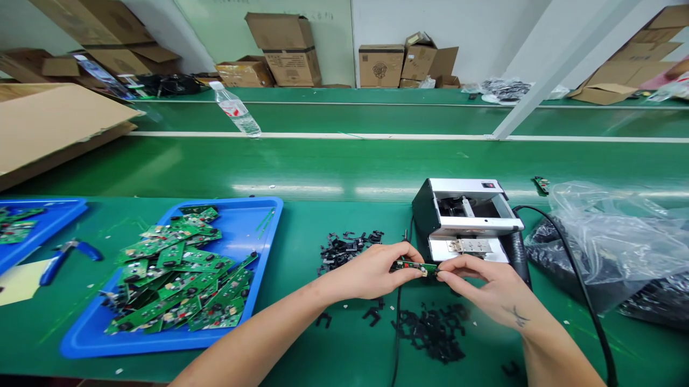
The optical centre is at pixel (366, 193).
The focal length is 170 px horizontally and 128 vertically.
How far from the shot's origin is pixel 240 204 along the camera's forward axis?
0.438m

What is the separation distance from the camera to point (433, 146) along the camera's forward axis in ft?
2.159

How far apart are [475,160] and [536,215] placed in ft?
0.950

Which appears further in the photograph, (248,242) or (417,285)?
(248,242)

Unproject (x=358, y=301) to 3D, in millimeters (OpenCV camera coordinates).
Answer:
(-15, 259, 304)

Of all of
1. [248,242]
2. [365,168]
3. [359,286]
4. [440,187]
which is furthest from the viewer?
[365,168]

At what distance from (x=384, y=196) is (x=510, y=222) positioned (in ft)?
0.920

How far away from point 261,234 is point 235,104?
60.5 centimetres

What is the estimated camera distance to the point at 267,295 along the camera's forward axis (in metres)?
0.315

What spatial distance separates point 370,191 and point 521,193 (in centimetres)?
45.2

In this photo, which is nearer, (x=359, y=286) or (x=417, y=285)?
(x=359, y=286)

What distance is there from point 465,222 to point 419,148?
19.14 inches

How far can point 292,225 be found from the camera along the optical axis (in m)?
0.414

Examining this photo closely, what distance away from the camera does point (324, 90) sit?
111.2 centimetres

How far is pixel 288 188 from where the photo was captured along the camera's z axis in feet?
1.643

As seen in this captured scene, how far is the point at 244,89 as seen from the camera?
1263mm

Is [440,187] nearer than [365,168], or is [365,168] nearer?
[440,187]

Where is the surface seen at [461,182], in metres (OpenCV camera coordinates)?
(0.172, -0.025, 0.310)

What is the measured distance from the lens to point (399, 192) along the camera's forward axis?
488mm

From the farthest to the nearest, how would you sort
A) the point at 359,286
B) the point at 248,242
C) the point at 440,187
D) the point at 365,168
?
the point at 365,168
the point at 248,242
the point at 440,187
the point at 359,286

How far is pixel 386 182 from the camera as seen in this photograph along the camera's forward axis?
51.3 centimetres

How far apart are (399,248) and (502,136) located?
773mm

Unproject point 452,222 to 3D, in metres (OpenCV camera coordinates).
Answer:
(0.130, 0.059, 0.259)
